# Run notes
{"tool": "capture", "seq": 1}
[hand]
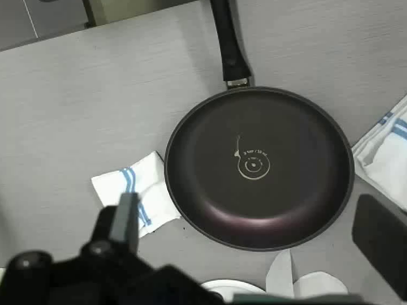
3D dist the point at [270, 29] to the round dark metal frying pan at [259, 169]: 0.25 metres
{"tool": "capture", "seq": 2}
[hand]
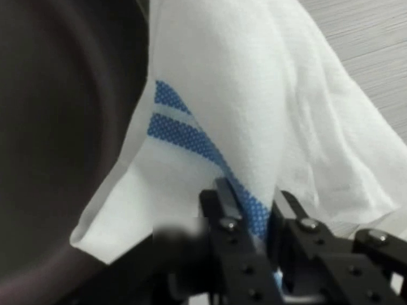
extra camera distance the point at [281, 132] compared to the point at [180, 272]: 0.05 metres
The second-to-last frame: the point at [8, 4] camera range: 0.73 metres
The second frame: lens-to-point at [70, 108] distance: 0.27 metres
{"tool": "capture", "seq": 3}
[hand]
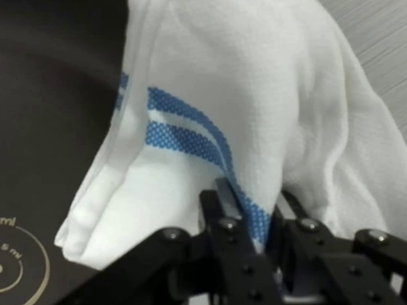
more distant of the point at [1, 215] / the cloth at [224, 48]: the point at [1, 215]
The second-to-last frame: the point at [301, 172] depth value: 0.19 metres
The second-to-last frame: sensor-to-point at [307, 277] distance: 0.11 metres
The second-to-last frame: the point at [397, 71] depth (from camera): 0.34 metres
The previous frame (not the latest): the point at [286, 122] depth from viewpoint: 0.18 metres
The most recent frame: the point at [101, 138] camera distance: 0.21 metres
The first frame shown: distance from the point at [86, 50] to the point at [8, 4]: 0.18 metres
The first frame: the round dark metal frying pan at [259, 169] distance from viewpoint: 0.74 metres
